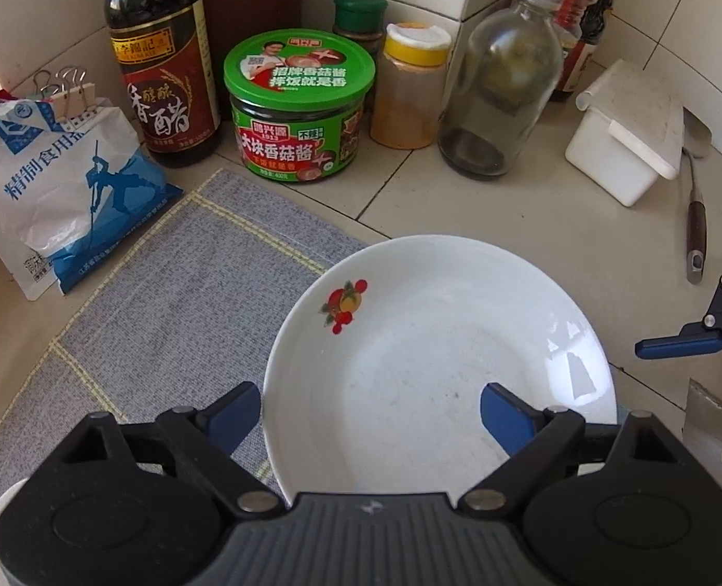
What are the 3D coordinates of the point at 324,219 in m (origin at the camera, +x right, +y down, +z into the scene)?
(-0.025, -0.050, 0.262)

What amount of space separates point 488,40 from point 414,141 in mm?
112

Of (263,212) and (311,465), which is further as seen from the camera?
(263,212)

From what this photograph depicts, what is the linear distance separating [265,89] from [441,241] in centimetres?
14.0

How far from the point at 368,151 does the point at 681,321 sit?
1.027 feet

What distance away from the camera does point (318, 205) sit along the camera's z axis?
26.8cm

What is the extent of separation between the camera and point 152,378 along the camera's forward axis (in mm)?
197

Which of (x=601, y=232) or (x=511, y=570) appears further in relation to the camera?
(x=601, y=232)

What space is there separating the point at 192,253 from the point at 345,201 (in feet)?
0.368

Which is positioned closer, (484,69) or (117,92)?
(484,69)

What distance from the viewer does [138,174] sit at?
22.4 cm

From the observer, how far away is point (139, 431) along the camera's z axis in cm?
8.6

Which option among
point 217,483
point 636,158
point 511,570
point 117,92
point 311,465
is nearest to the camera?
point 511,570

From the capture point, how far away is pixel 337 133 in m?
0.244

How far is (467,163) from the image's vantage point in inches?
11.21

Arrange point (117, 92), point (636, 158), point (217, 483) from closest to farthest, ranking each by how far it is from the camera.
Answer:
point (217, 483) < point (117, 92) < point (636, 158)

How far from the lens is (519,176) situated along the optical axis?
307 millimetres

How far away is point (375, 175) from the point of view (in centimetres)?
28.7

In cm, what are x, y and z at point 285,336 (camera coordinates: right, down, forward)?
(-3.3, 1.9, 16.6)

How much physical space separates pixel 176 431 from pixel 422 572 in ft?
0.217

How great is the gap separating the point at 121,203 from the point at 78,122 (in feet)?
0.230

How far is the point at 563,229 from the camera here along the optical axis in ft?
0.930

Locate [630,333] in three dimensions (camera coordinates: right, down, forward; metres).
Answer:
(0.205, 0.031, 0.244)
